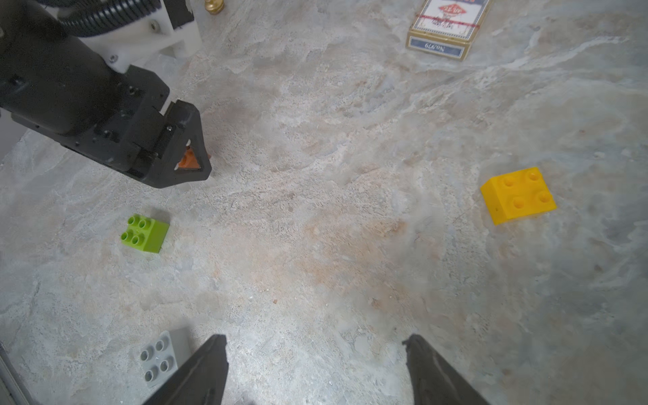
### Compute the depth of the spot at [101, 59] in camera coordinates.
about 0.145 m

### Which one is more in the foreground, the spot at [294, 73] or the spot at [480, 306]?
the spot at [480, 306]

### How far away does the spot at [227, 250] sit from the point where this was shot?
about 0.233 m

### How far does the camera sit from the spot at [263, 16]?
about 0.315 m

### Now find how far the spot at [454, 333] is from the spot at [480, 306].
about 0.027 m

